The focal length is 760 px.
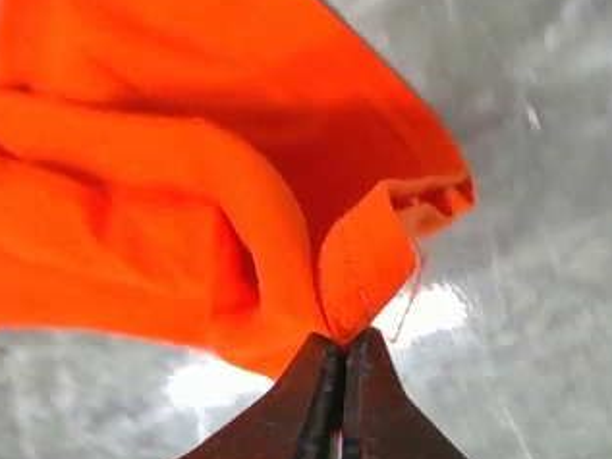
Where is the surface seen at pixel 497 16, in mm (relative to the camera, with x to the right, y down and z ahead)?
(74, -82, 290)

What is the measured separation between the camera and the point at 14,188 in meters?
0.348

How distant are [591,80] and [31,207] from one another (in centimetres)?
24.2

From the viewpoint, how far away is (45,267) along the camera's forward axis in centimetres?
35.7

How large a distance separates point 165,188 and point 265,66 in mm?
69

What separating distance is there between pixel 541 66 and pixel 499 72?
0.016m

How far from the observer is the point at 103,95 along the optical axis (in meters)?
0.343

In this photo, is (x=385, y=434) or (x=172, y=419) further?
(x=172, y=419)

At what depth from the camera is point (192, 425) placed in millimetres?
384

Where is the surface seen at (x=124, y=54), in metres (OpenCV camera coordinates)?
(-0.077, -0.075, 0.337)

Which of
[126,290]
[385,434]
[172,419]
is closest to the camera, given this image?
[385,434]

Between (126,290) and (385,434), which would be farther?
(126,290)

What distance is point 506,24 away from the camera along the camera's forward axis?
0.949ft

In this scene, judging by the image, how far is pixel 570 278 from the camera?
1.005 ft

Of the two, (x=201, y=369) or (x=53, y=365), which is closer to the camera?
(x=201, y=369)

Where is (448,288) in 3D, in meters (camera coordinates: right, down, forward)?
(0.062, 0.025, 0.324)

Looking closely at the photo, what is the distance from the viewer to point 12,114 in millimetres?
351

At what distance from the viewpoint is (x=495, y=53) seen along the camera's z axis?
293mm

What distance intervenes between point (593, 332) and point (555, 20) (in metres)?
0.129

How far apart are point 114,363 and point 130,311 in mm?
43

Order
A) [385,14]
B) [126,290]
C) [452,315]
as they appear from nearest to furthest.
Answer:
[385,14] → [452,315] → [126,290]

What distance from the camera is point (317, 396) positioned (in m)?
0.105

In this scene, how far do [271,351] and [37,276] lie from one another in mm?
116
